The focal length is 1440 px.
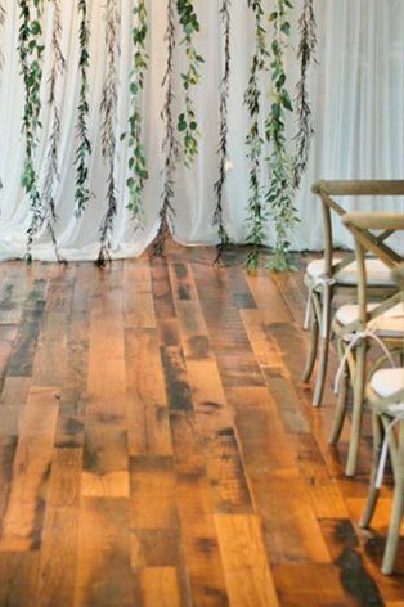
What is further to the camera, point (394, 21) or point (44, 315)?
point (394, 21)

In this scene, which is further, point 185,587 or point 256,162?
point 256,162

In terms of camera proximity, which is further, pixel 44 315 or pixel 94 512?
pixel 44 315

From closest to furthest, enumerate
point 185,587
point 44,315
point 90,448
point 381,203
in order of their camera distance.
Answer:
point 185,587
point 90,448
point 44,315
point 381,203

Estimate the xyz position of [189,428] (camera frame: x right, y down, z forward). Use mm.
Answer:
(-44, 447, 5136)

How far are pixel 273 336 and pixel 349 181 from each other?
4.99 ft

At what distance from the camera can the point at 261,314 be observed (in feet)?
22.5

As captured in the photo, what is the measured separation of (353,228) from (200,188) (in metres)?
4.09

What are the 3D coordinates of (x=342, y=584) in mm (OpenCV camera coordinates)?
(374, 747, 3848)

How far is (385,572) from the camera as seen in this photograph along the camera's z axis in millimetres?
3912

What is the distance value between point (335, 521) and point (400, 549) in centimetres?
27

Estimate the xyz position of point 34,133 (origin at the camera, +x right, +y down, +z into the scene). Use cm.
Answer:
(-95, -96, 808)

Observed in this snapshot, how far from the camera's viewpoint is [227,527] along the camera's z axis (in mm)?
4222

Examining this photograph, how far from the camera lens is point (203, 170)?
8.40 m

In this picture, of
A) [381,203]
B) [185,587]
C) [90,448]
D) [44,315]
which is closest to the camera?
[185,587]

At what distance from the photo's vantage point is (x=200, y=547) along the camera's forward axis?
408 cm

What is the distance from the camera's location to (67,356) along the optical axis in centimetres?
608

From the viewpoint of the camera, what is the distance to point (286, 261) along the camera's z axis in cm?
791

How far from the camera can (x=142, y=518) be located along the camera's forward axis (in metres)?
4.29

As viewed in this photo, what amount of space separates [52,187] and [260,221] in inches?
47.2

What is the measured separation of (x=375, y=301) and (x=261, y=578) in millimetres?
1915

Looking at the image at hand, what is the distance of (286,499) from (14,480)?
0.87 meters

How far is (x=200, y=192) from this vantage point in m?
8.44
